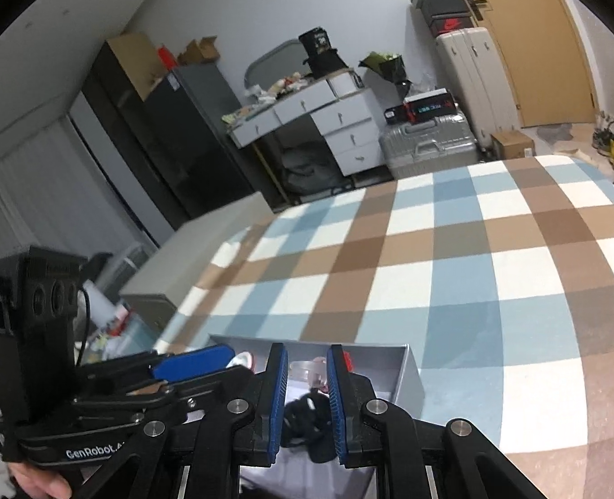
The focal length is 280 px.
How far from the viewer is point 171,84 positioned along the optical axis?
1608 mm

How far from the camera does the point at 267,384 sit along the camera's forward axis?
0.278ft

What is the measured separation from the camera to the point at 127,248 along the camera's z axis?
5.550 feet

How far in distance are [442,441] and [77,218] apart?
360.9 cm

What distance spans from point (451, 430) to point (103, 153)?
11.436 feet

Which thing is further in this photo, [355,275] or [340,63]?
[340,63]

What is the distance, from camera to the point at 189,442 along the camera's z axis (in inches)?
2.31

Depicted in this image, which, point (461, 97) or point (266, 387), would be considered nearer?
point (266, 387)

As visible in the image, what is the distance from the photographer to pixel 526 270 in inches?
7.56

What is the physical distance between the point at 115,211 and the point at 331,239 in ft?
11.092

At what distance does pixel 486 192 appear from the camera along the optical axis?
31.6 centimetres

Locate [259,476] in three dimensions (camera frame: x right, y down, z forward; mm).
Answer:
(-37, 170, 156)

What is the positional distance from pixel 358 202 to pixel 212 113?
180.7 centimetres

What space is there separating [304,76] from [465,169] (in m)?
1.568

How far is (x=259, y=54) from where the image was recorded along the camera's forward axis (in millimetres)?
1760

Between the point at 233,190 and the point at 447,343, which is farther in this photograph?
the point at 233,190

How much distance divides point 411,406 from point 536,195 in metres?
0.309

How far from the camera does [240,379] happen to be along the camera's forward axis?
0.136m

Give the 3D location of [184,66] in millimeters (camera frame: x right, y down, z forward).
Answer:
(-906, -1412, 1608)

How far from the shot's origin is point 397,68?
4.531 ft

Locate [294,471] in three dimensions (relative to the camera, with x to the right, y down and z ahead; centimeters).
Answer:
(-1.0, 15.7, 15.1)

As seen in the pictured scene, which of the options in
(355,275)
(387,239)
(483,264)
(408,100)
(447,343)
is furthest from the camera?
(408,100)

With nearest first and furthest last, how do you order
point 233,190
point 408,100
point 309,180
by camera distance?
1. point 408,100
2. point 309,180
3. point 233,190
